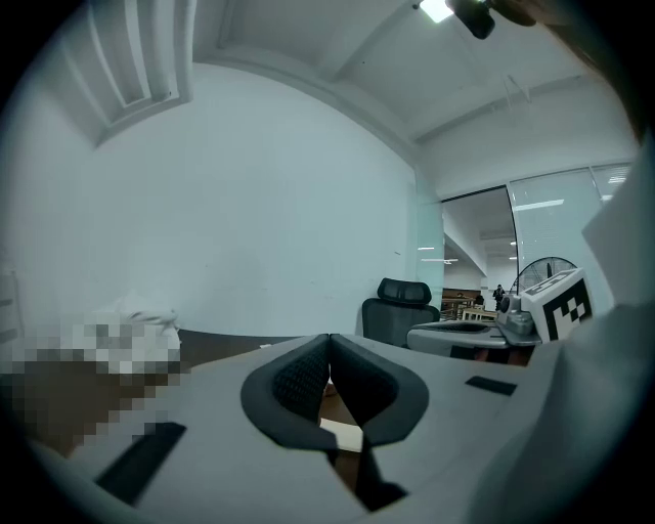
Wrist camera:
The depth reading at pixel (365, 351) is 8 cm.
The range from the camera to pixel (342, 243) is 103 cm.
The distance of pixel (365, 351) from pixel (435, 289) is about 196 cm.
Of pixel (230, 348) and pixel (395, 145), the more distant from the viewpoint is pixel (395, 145).
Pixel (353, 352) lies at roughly 8 cm from the camera.
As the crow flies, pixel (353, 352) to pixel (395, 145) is 260 cm.
